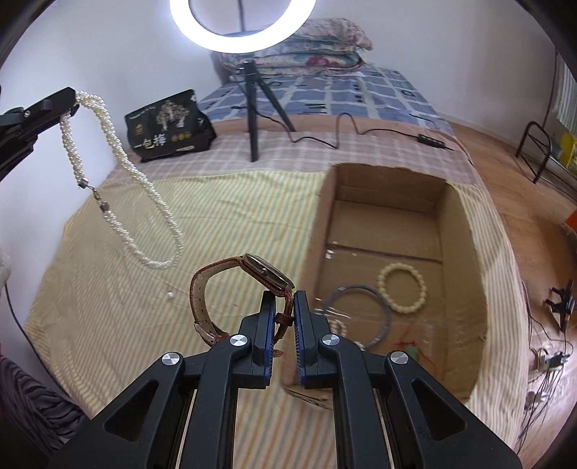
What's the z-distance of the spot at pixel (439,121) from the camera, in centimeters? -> 49.4 centimeters or so.
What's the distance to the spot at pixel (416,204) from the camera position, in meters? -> 0.264 meters or so.
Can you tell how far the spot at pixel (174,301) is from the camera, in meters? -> About 0.248 meters.
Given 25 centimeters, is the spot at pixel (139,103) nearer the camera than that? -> No.
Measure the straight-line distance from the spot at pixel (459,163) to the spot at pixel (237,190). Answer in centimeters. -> They're about 44.8 centimeters apart.
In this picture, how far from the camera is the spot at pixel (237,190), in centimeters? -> The spot at pixel (237,190) sits about 34.8 centimeters away.
